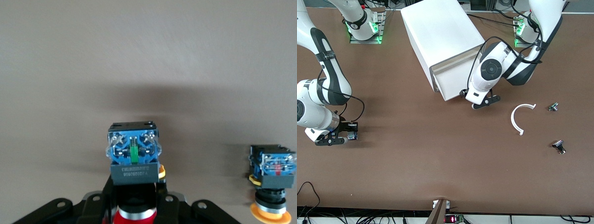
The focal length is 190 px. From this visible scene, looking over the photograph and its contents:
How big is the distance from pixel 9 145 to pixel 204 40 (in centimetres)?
26.3

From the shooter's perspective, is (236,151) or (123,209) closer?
(123,209)

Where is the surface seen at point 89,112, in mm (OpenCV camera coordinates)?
(-68, 0, 223)

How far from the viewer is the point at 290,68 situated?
196mm

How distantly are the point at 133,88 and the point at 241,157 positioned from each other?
146mm

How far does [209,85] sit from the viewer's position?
20.7 cm

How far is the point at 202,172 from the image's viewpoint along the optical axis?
225 millimetres

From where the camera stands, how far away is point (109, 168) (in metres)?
0.234

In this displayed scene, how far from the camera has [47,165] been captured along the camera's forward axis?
240 millimetres

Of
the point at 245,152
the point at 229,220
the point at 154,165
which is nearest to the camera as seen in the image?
the point at 229,220

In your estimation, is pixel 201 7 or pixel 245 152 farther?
pixel 245 152

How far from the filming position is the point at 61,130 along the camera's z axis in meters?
0.230

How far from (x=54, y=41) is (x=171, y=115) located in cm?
15.3

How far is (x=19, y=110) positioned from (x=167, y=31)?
194mm

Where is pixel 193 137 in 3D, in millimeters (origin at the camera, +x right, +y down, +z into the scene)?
(52, 29, 218)

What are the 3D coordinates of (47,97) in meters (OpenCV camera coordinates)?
(-0.118, -0.016, 0.225)

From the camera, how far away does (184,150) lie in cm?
22.2

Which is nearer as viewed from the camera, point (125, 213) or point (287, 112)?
point (125, 213)

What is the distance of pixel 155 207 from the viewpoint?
140 millimetres

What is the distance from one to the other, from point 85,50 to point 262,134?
0.712 feet

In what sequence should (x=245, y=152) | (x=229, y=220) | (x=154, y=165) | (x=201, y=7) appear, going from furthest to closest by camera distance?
(x=245, y=152) → (x=201, y=7) → (x=154, y=165) → (x=229, y=220)

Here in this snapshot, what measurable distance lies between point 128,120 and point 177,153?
68 mm

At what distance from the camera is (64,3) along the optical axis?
0.204 meters
